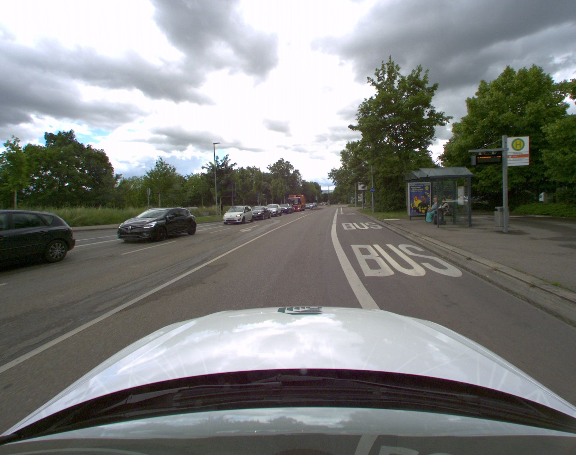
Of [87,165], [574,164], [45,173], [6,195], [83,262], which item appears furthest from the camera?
[87,165]

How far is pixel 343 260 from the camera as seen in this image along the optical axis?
703 centimetres

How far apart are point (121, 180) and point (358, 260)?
1156 inches

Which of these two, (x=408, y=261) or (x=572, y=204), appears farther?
(x=572, y=204)

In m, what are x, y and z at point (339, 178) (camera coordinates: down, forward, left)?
(-12.75, 70.49, -13.65)

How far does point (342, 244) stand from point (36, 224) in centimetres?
889

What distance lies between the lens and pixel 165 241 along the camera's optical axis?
1125 centimetres

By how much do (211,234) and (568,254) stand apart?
41.3 feet

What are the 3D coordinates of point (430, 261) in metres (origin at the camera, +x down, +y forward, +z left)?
(0.80, 6.64, -3.51)

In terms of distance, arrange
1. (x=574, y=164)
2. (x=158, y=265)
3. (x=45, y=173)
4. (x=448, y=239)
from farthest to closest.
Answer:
(x=45, y=173)
(x=574, y=164)
(x=448, y=239)
(x=158, y=265)

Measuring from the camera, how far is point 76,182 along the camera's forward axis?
85.9 ft

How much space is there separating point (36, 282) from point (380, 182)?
2440 cm

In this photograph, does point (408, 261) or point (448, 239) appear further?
point (448, 239)

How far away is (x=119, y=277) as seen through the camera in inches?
231

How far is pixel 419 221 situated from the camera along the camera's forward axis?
49.6 feet

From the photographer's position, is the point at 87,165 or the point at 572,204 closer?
the point at 572,204

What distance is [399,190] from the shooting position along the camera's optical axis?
24797mm

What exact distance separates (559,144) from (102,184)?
129 ft

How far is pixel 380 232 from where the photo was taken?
12438mm

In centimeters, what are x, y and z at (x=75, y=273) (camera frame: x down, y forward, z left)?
(97, 623, 465)

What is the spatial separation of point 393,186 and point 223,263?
21.6 m

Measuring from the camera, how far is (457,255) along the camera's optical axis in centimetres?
675

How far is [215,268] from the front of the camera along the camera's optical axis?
251 inches
